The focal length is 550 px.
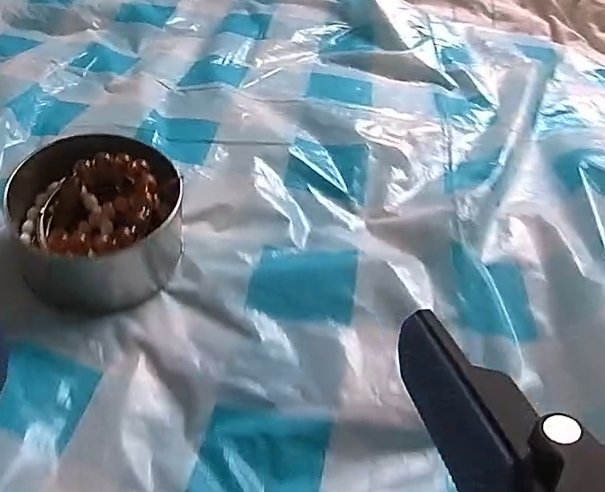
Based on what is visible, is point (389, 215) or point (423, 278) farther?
point (389, 215)

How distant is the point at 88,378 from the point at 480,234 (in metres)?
0.23

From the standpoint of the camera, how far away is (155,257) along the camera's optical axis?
273 mm

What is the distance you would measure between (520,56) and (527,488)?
0.53 meters

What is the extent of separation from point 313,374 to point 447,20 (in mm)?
471

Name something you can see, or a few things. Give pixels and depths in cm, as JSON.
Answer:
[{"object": "tin", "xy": [100, 270], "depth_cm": 25.3}, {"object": "beads", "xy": [104, 207], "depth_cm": 28.4}]

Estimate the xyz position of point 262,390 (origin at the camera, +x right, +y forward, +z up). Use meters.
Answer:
(-0.017, 0.251, -0.068)

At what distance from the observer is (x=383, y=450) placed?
236 millimetres

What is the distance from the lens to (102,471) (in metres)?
0.21

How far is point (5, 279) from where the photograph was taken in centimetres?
27.3

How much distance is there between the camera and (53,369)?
0.24 metres

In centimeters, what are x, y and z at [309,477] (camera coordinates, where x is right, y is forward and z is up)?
(0.6, 22.5, -10.2)

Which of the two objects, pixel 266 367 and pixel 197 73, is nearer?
pixel 266 367

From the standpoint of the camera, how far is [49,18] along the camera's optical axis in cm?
49.5

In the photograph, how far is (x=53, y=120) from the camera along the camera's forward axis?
14.67 inches

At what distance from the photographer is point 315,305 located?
286mm

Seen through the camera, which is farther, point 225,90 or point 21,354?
point 225,90

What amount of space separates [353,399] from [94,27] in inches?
17.86
